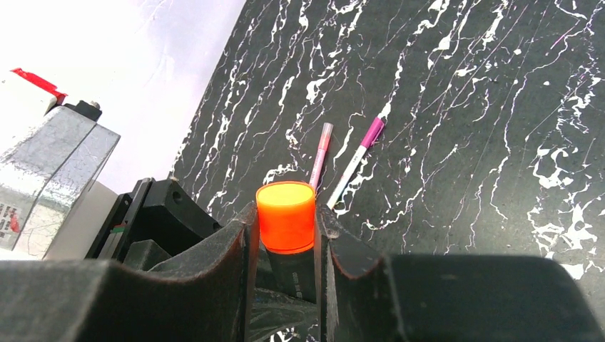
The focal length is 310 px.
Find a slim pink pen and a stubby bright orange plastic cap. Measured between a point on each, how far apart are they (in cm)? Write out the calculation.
Slim pink pen: pixel (324, 142), depth ~ 43.0 cm
Stubby bright orange plastic cap: pixel (284, 197), depth ~ 13.9 cm
Difference across the image ~ 6.7 cm
Depth difference = 43.0 - 13.9 = 29.1 cm
Total distance = sqrt(difference across the image**2 + depth difference**2) = sqrt(6.7**2 + 29.1**2) = 29.9 cm
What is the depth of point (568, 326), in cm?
3.0
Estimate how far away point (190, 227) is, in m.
0.166
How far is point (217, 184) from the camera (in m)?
0.535
